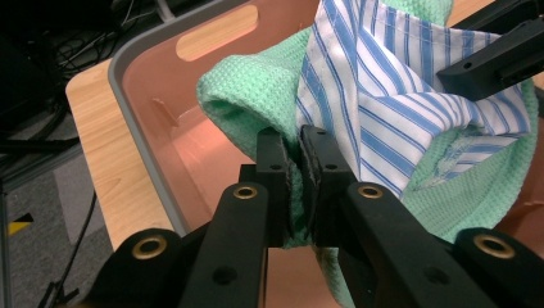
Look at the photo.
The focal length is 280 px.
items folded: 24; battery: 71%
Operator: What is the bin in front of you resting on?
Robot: The bin is resting on a wooden table.
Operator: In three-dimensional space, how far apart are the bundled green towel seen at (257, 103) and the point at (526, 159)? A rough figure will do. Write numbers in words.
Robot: Fifteen centimetres.
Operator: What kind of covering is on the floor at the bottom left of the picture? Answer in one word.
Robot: Carpet
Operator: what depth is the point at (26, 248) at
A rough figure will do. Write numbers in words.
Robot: One hundred one centimetres.
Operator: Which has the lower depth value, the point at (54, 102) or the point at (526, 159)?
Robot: The point at (526, 159).
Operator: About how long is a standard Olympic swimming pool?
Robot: 50 metres
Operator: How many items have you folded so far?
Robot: 24 items
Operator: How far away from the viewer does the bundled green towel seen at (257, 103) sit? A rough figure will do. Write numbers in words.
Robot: Ten centimetres.
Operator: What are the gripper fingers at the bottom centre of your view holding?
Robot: A green cloth
